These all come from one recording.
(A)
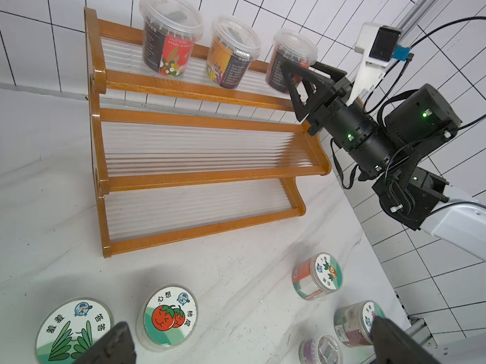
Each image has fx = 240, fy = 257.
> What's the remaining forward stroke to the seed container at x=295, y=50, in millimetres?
Around 325 mm.
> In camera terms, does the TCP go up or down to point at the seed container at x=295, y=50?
Up.
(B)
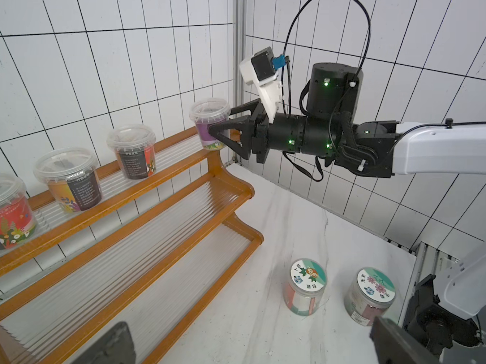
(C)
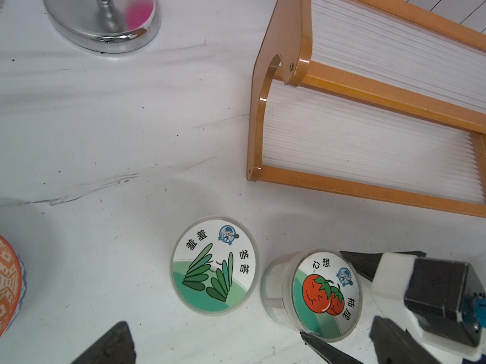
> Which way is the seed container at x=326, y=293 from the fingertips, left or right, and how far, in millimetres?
76 mm to the right.
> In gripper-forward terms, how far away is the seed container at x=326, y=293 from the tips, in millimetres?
Around 107 mm.
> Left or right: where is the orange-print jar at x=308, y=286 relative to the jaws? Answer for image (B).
Right.
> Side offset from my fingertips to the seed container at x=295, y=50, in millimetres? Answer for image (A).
66 mm to the right.
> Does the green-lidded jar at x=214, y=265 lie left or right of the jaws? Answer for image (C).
Left.
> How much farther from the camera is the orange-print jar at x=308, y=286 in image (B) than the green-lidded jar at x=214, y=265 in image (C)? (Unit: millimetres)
283 mm.
